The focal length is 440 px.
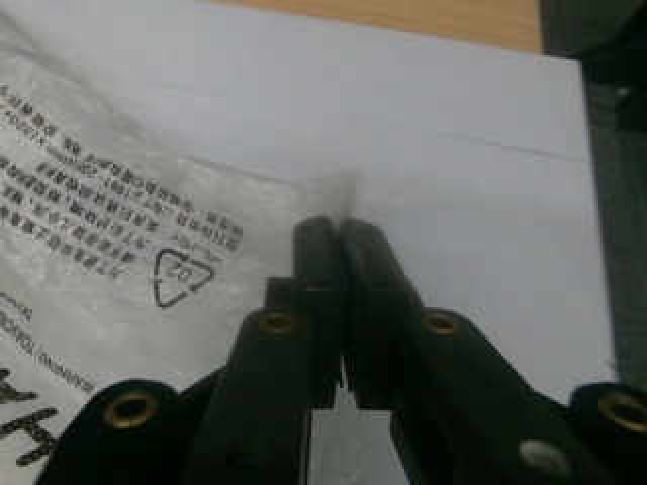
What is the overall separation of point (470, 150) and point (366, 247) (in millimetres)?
92

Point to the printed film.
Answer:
(75,231)

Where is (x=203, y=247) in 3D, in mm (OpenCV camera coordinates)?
(-39, 2, 139)

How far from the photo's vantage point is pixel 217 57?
6.74 inches

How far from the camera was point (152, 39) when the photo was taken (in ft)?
0.567

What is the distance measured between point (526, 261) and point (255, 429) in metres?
0.125

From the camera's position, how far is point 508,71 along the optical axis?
187 mm

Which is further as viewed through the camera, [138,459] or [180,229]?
[180,229]

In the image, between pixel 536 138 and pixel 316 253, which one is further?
pixel 536 138

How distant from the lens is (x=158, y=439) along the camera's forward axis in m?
0.052

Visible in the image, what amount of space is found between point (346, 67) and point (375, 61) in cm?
1.3

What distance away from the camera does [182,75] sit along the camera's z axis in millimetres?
166

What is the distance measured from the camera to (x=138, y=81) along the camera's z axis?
0.534 feet

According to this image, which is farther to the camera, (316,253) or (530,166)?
(530,166)

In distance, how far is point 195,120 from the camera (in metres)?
0.157

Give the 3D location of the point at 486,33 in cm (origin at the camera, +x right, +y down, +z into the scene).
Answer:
(7.9, -10.2, 21.8)

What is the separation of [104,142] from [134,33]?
56 millimetres

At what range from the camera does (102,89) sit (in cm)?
16.1
